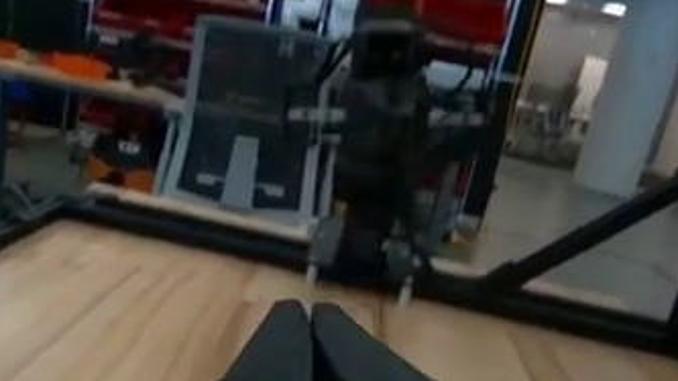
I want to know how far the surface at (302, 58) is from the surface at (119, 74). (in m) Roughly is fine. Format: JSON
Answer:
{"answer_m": 1.12}
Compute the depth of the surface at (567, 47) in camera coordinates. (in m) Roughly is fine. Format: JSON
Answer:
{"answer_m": 4.81}
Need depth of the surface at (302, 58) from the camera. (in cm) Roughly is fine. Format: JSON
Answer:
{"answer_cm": 248}
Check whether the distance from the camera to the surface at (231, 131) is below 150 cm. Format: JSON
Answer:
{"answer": false}
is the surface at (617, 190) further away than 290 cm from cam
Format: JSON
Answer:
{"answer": true}
